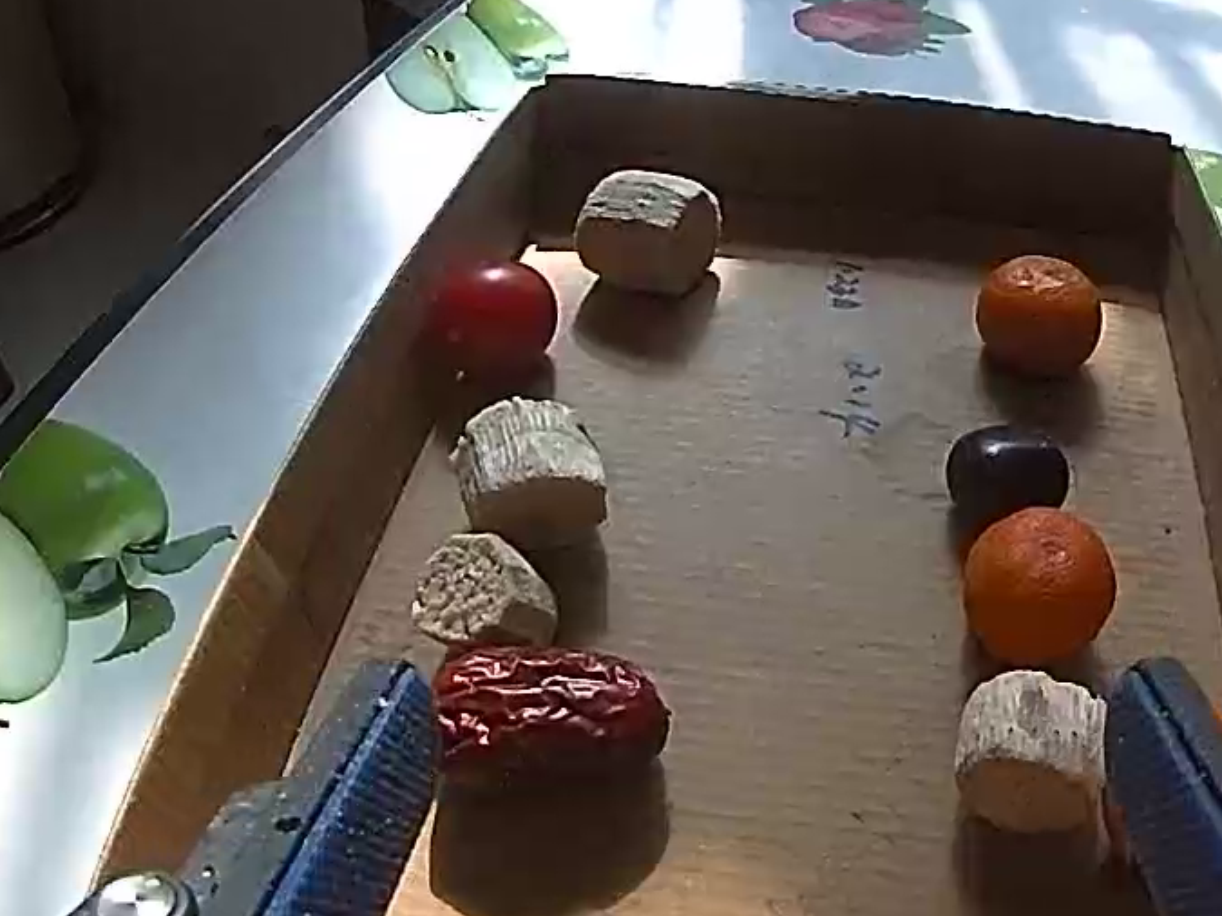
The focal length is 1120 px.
(1) Suppose scene points in front of the lens get negative z values. Which object's z is the minimum of the two, the red tomato located at (491, 319) or the wrinkled red date located at (511, 710)?
Options: the red tomato | the wrinkled red date
Solution: the red tomato
(2) A laser rangefinder at the camera fires one pulse that strikes both the wrinkled red date located at (511, 710) and the red tomato located at (491, 319). Does the reflection off the wrinkled red date located at (511, 710) come back later?
Options: yes | no
Solution: no
